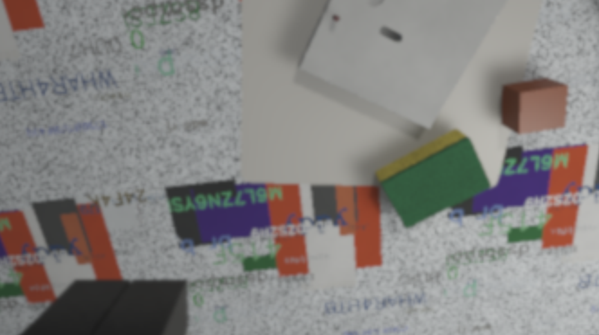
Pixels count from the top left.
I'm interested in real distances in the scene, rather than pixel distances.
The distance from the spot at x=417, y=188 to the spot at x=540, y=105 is 0.13m.
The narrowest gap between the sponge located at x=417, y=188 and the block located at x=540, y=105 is 0.04m.
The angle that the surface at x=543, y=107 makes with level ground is 0°.
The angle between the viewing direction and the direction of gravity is 22°.
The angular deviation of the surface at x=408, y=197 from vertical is 90°.
